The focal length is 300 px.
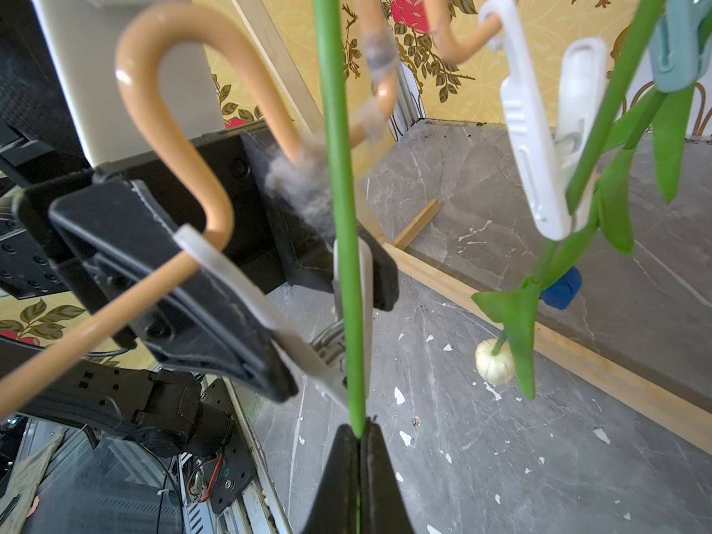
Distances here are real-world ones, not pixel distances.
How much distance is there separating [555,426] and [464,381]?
0.096 m

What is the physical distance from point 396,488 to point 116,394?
41.8 cm

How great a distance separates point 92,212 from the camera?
0.079 m

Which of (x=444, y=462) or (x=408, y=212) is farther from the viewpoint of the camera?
(x=408, y=212)

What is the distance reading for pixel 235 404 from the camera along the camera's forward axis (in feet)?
1.632

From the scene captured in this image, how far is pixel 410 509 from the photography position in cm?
31.7

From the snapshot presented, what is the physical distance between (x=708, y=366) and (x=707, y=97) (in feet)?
1.189

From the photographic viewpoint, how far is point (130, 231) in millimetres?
78

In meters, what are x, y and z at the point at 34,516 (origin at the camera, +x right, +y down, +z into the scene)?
(-0.615, 0.443, 0.562)

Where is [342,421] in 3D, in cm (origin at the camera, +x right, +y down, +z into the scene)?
(-1.8, 19.6, 40.6)

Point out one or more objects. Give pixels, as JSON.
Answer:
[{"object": "grey peg", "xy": [366, 294]}, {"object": "white peg", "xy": [540, 138]}]

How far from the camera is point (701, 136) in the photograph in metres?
0.439

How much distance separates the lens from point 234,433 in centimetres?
46.0

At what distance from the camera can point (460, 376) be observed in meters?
0.375

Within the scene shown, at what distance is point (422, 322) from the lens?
443mm

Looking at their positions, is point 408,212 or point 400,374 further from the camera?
point 408,212

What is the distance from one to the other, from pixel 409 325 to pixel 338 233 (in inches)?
15.83

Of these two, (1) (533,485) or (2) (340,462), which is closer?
(2) (340,462)
